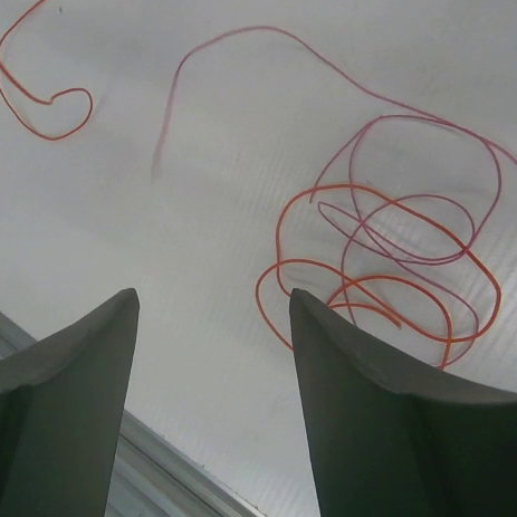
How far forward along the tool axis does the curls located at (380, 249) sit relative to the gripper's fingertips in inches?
Approx. 3.2 inches

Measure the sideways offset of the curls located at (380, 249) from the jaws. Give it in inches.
3.8 inches right

